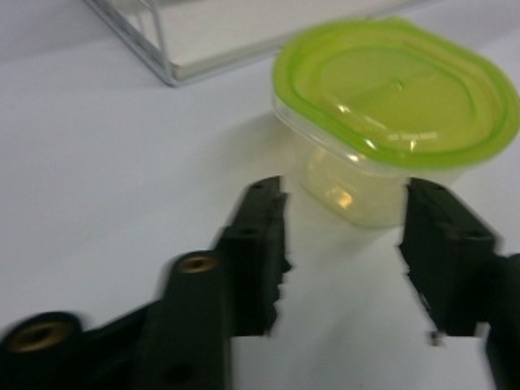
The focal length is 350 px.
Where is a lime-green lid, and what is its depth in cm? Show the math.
Pixel: (389, 86)
Endpoints: (287, 43), (506, 144)
Apparent size = sqrt((506 - 287)^2 + (144 - 43)^2) = 241 px
True size: about 9.9 cm
Depth = focal length * true size / apparent size = 350 * 9.9 / 241 = 14.4 cm
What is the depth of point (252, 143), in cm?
20.1
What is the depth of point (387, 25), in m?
0.177
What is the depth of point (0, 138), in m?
0.182
